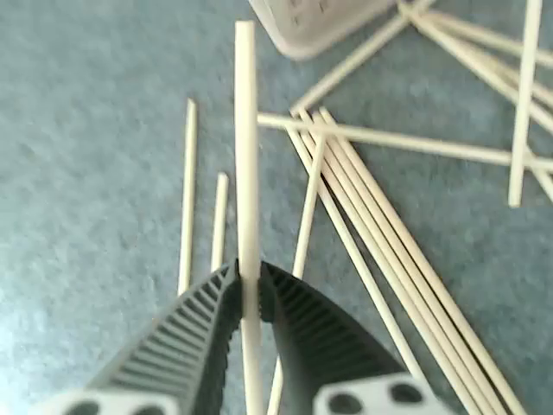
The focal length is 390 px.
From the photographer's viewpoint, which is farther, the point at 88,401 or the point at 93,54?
the point at 93,54

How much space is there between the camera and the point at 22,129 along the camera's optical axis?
0.916 feet

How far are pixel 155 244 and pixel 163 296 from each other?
0.034m

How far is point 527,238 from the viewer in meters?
0.208

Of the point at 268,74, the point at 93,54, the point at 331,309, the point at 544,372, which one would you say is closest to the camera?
the point at 331,309

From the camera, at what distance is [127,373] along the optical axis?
8.2 centimetres

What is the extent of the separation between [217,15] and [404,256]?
0.631 ft

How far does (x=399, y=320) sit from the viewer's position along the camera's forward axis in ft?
0.708

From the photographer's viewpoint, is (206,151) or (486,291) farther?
(206,151)

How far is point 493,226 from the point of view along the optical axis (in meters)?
0.212

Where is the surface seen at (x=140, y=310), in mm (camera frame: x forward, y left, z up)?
(247, 85, -65)

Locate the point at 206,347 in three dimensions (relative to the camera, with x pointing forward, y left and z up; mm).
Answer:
(89, 16, -32)

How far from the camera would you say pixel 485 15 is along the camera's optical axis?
0.735 feet

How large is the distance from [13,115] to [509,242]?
33.4 cm

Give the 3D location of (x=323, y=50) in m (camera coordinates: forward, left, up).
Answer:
(0.239, -0.030, 0.096)

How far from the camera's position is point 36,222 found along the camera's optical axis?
0.270 metres

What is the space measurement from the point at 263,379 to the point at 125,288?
0.342ft

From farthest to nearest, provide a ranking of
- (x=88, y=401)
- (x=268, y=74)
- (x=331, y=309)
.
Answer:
(x=268, y=74) > (x=331, y=309) > (x=88, y=401)

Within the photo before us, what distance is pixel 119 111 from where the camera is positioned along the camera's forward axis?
0.870ft

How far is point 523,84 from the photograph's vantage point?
0.184 m

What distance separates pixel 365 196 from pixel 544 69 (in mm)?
119

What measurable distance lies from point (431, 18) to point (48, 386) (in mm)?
328
